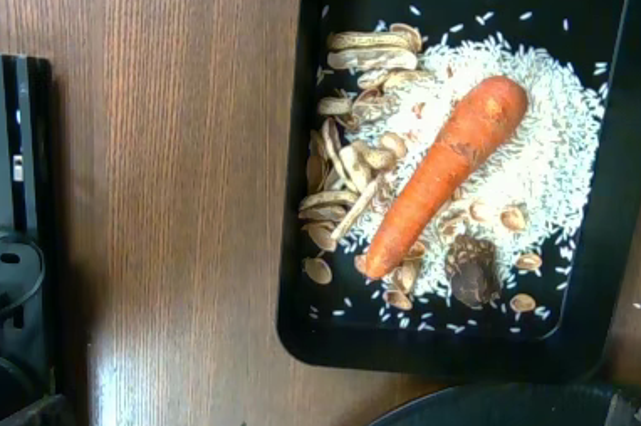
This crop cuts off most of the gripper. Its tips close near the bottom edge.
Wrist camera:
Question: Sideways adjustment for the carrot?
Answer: right: 1.9 inches

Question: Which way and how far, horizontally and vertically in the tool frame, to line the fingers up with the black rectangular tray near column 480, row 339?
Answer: right: 3.4 inches, down: 5.6 inches

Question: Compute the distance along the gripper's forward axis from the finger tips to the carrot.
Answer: approximately 8.2 inches

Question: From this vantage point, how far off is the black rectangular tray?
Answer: approximately 13.7 inches

